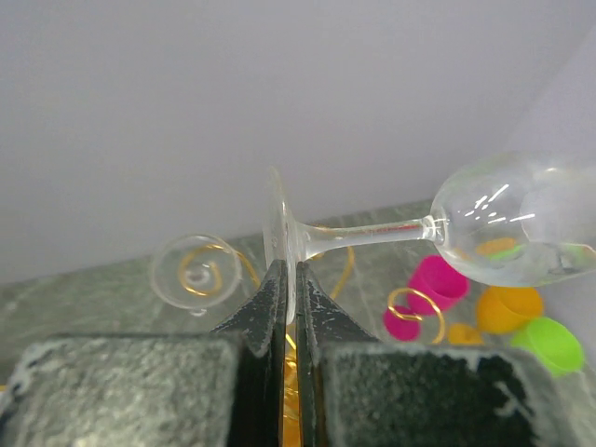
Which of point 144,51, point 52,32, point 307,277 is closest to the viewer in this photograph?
point 307,277

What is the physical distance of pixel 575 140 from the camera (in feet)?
2.34

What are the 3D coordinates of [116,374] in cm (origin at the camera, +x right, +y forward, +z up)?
(-1.5, 3.0, -1.2)

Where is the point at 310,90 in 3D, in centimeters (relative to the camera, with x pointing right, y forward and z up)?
(2.0, 54.9, 20.4)

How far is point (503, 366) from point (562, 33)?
85.3 cm

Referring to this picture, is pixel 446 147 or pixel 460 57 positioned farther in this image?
pixel 446 147

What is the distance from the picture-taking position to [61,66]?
0.39 meters

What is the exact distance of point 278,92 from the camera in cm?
53.1

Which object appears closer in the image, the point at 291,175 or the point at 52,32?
the point at 52,32

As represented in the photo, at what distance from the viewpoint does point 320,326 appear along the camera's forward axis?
7.9cm

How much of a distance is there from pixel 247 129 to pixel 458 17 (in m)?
0.36

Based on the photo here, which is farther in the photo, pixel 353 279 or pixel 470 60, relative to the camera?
pixel 353 279

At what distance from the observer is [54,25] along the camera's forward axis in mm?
364

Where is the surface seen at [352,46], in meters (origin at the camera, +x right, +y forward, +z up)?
(0.079, 0.517, 0.257)

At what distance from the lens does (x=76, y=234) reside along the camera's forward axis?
1.905 ft

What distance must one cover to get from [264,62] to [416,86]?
283mm

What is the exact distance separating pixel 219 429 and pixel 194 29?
1.560 ft

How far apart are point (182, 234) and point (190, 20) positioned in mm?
381

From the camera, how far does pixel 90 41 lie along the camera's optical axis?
0.39 metres

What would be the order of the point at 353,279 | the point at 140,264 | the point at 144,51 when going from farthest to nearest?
the point at 353,279 → the point at 140,264 → the point at 144,51

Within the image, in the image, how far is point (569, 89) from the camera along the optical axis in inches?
27.86

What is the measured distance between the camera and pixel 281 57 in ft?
1.60

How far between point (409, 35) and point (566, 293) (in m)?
0.65
